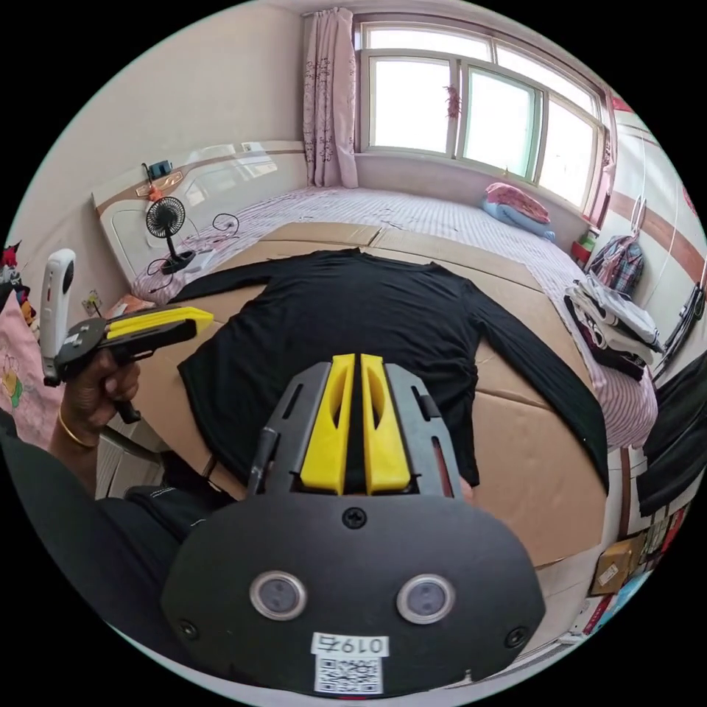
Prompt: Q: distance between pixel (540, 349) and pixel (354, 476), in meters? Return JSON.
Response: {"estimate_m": 0.590}

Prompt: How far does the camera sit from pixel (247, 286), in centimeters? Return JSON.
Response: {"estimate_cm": 64.0}

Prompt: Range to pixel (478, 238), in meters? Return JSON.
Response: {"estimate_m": 1.122}

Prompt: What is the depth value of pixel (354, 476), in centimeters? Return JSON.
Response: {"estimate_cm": 28.1}

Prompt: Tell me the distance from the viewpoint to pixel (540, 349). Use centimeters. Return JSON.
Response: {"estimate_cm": 44.5}

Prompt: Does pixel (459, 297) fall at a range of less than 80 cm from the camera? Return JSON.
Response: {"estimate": true}

